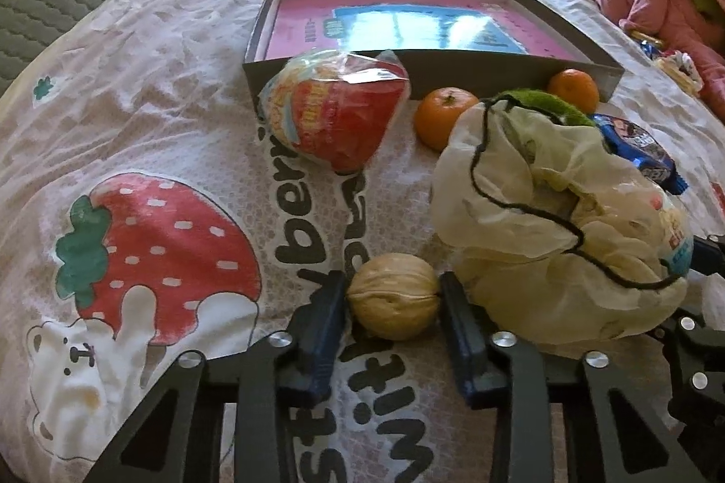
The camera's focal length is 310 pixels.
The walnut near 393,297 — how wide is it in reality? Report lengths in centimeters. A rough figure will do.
Approximately 3 centimeters.
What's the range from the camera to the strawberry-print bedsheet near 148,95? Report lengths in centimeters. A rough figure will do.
It's about 17 centimeters away.
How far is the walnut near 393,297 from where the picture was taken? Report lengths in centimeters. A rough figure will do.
It's about 10 centimeters away.
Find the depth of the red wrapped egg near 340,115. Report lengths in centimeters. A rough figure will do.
12 centimeters from the camera.
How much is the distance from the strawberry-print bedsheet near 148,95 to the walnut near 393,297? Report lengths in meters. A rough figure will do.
Around 0.23 meters, point to point.
